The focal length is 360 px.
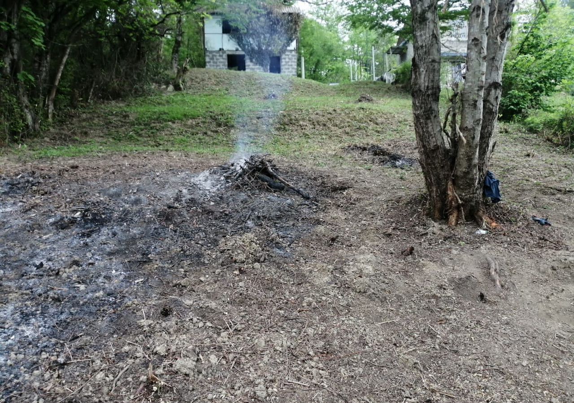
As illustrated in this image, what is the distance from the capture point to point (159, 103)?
1182 cm

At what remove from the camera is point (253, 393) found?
194 cm

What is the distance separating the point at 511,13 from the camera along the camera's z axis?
11.1ft

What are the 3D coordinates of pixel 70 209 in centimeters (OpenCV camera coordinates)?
(-249, 9, 411)

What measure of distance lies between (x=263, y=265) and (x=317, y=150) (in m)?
5.03

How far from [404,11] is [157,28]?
30.6ft

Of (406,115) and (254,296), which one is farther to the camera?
(406,115)

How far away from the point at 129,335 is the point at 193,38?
89.0 feet

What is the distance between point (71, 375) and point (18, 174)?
439 centimetres

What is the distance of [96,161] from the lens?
647cm

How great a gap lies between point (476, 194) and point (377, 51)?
43533 mm

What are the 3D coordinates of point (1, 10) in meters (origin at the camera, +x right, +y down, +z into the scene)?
(-5.76, -3.86, 7.21)

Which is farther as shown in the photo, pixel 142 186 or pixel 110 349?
pixel 142 186

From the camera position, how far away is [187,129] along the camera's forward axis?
931cm

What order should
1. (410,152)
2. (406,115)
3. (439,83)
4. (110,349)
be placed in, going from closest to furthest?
1. (110,349)
2. (439,83)
3. (410,152)
4. (406,115)

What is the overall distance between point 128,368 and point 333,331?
1286mm

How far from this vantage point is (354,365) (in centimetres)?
215

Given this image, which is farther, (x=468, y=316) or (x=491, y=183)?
(x=491, y=183)

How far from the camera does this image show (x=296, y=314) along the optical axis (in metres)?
2.62

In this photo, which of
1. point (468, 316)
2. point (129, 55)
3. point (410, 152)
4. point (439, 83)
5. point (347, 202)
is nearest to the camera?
point (468, 316)

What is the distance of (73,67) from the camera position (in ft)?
35.6

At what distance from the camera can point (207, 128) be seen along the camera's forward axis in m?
9.43

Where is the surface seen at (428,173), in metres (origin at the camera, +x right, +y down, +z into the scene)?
(1.50, -0.29, 3.80)
